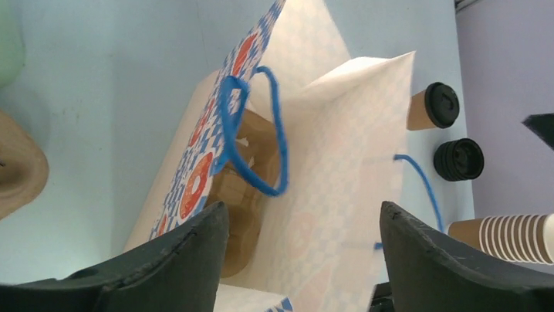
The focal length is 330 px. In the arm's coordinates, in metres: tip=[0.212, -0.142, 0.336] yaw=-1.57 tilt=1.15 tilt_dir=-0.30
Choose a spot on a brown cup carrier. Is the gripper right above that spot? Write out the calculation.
Brown cup carrier: at (13, 166)
Going straight down, the gripper lands at: (163, 222)
Gap right in the picture ≈ -0.146 m
Gap up in the picture ≈ 0.051 m
Picture right, in the arm's axes = (cos(yaw), sin(yaw)) = (cos(-1.57), sin(-1.57)) = (0.001, -1.000)
Picture up, in the arm's axes = (-sin(yaw), cos(yaw)) = (1.000, 0.001)
Move = gap right × picture right + gap up × picture up = -0.146 × (0.001, -1.000) + 0.051 × (1.000, 0.001) = (0.051, 0.146) m
New position = tip + move = (0.212, -0.142) + (0.051, 0.146) = (0.263, 0.004) m
Distance to move = √(0.051² + 0.146²) = 0.155 m
Lined up (within 0.02 m)? 0.155 ≥ 0.02, so no
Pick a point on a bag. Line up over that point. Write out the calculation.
Bag: at (302, 268)
Going straight down, the gripper lands at: (163, 222)
Gap right in the picture ≈ 0.092 m
Gap up in the picture ≈ -0.046 m
Picture right, in the arm's axes = (cos(yaw), sin(yaw)) = (cos(-1.57), sin(-1.57)) = (0.001, -1.000)
Picture up, in the arm's axes = (-sin(yaw), cos(yaw)) = (1.000, 0.001)
Move = gap right × picture right + gap up × picture up = 0.092 × (0.001, -1.000) + (-0.046) × (1.000, 0.001) = (-0.046, -0.092) m
New position = tip + move = (0.212, -0.142) + (-0.046, -0.092) = (0.166, -0.234) m
Distance to move = √((-0.046)² + (-0.092)²) = 0.103 m
Already lined up (within 0.02 m)? 0.103 ≥ 0.02, so no
